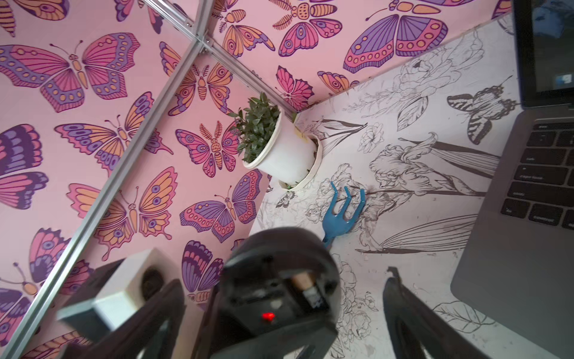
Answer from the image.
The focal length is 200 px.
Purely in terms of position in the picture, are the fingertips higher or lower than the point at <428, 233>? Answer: Lower
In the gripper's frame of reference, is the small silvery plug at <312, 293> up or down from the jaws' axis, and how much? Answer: 0.3 centimeters down
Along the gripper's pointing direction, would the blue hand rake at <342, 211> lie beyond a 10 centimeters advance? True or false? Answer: True
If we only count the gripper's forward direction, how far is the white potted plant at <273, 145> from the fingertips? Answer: About 36.9 centimeters
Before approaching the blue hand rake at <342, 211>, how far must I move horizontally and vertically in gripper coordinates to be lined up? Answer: 11.1 centimeters right, 13.7 centimeters down
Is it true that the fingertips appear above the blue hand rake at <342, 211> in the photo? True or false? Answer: False
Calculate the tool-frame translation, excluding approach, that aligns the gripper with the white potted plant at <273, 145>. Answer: 2.1 centimeters left, 5.7 centimeters down
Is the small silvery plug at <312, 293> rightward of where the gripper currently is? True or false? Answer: True
